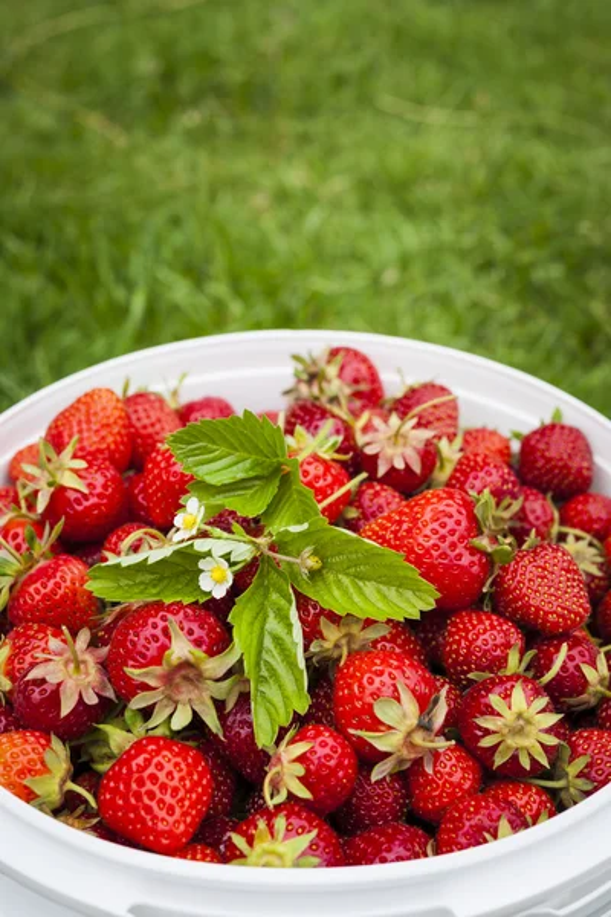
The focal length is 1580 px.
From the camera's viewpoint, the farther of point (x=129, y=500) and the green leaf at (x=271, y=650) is point (x=129, y=500).
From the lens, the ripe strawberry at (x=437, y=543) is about 16.7 in away.
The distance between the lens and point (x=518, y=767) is 15.8 in.
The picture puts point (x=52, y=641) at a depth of 16.0 in.
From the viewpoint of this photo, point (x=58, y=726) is 15.9 in away.
